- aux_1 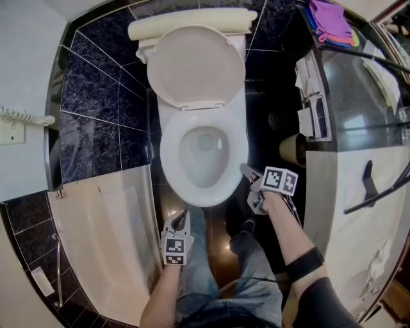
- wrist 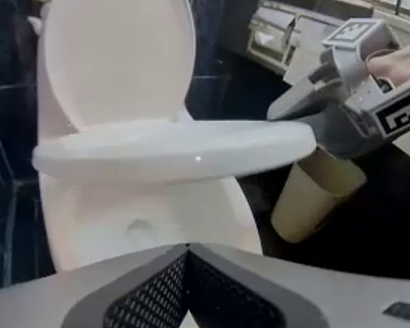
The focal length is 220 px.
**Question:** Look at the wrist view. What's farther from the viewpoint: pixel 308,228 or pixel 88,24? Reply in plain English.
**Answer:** Pixel 308,228 is the farther one.

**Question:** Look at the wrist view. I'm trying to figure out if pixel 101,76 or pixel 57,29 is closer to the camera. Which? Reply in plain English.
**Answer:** Closer: pixel 57,29

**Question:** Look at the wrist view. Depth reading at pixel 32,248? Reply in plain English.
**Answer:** Around 0.643 meters.

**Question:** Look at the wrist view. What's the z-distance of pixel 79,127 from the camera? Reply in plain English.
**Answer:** Pixel 79,127 sits about 0.465 meters away.

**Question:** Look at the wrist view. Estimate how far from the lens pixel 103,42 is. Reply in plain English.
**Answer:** I'd estimate 0.416 meters.

